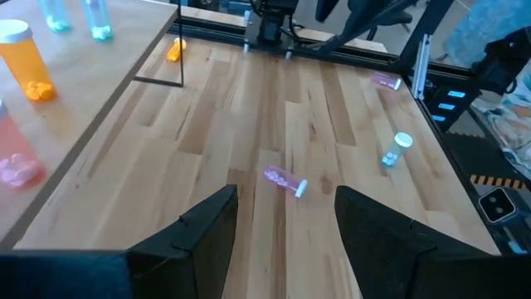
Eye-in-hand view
To pass between the pink bottle at <275, 174> and the small orange plastic medicine bottle at <19, 52> without going around either, which side of the pink bottle at <275, 174> should the fingers skim past, left or right?
left

If detections are sorted by top-left-origin y in descending order, which comes first, the pink bottle at <275, 174> or the small orange plastic medicine bottle at <19, 52>?
the pink bottle

If the small orange plastic medicine bottle at <19, 52> were moved slightly leftward in the frame, would it get farther from the pink bottle at <275, 174> in the image?
yes

